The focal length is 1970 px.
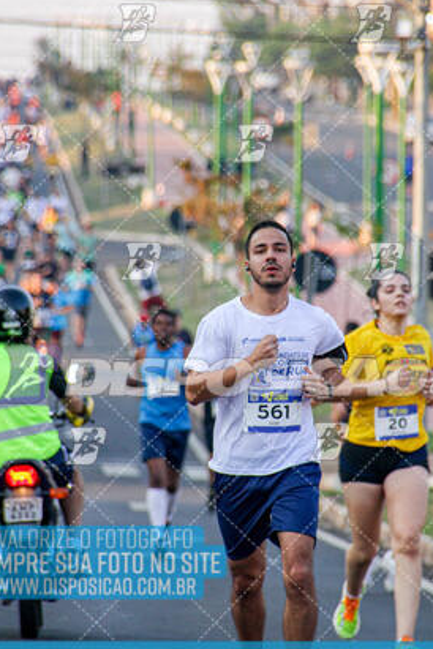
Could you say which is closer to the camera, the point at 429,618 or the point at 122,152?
the point at 429,618

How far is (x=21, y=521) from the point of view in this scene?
8.91 m

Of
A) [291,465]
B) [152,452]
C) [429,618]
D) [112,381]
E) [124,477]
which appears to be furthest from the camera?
[124,477]

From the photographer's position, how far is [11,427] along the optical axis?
30.2ft

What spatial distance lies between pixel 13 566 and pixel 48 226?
31.7m

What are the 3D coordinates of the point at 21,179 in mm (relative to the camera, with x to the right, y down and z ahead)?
(-3747, -2792, 37804)

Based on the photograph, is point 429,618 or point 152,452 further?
point 152,452

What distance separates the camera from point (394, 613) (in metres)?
10.7

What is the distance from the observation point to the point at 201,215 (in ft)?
150

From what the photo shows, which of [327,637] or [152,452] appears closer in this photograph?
[327,637]

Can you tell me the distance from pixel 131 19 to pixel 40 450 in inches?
166

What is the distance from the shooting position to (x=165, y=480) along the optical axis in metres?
13.2

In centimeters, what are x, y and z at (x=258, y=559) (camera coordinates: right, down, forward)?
(16, 88, 737)

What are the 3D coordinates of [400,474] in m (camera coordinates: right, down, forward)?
(0.84, 0.68, 8.98)

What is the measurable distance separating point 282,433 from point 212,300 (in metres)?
33.7

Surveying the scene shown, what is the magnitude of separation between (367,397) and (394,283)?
2.42 ft

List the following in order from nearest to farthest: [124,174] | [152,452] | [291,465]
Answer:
[291,465], [152,452], [124,174]

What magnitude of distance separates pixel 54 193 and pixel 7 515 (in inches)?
1541

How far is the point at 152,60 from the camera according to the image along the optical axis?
61844 millimetres

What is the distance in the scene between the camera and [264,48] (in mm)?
62933

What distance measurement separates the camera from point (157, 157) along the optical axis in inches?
3002

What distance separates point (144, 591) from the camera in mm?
10816

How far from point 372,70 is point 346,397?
20.4 meters
